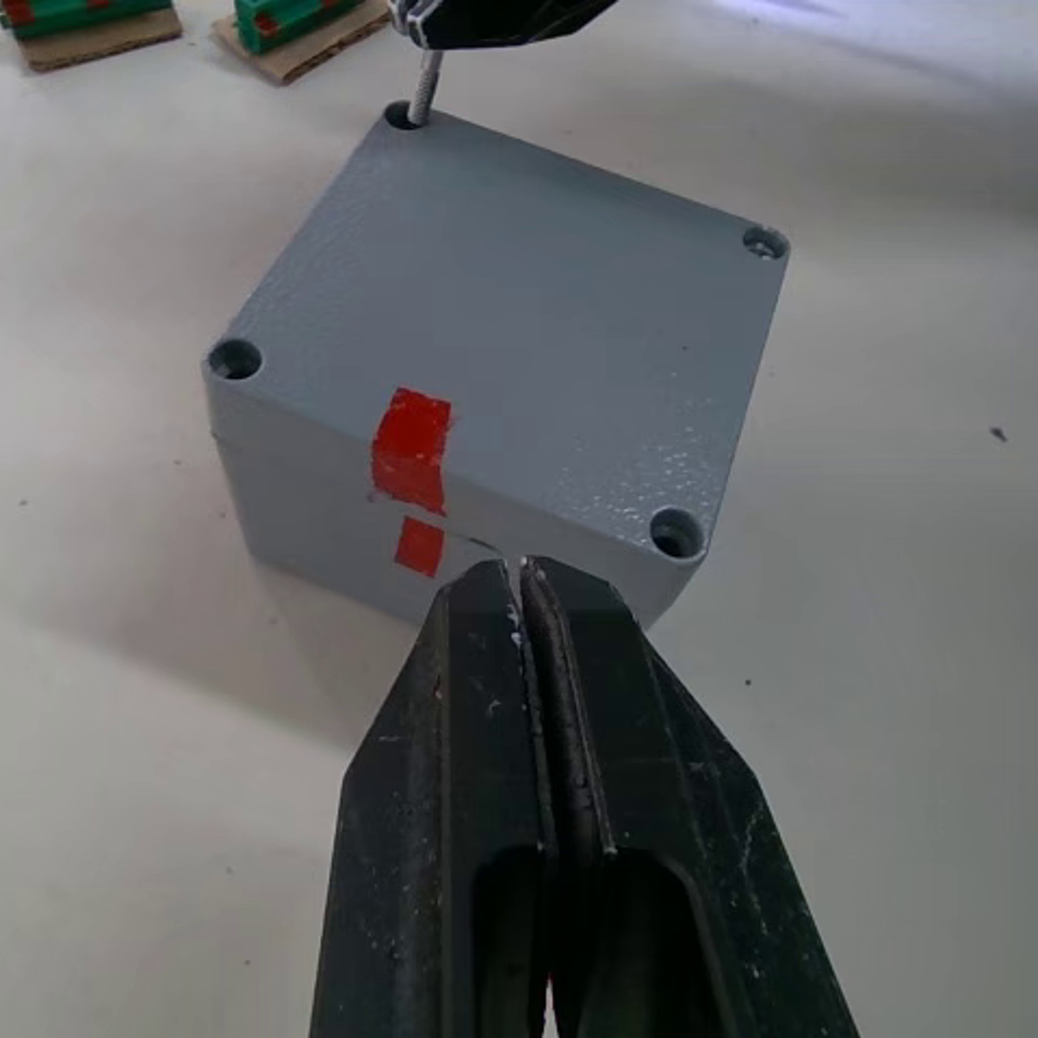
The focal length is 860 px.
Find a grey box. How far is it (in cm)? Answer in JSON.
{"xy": [586, 308], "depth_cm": 13.5}
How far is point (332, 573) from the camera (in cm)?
16.0
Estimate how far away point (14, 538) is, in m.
0.168
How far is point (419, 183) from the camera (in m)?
0.145
